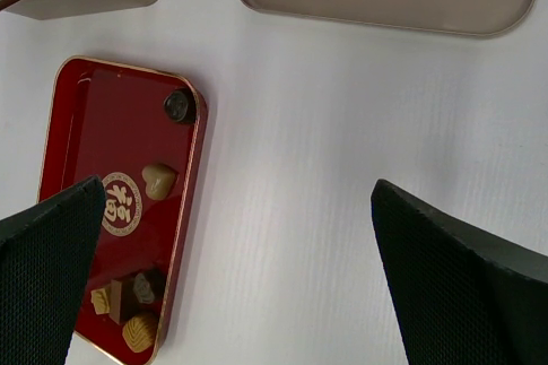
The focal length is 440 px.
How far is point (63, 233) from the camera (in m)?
0.12
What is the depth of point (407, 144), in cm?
26.8
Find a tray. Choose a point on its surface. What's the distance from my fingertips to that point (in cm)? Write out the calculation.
Where the fingertips would meet: at (236, 188), depth ≈ 14.9 cm
Tray: at (111, 127), depth ≈ 39.0 cm
Ahead = object depth − fingertip depth = 39.0 − 14.9 = 24.1 cm
Right of the fingertips ≈ -11.5 cm
Down from the fingertips ≈ -2.5 cm
Straight-line distance = √(ahead² + right² + down²) = √(24.1² + (-11.5)² + (-2.5)²) = 26.8 cm
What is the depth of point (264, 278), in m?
0.32
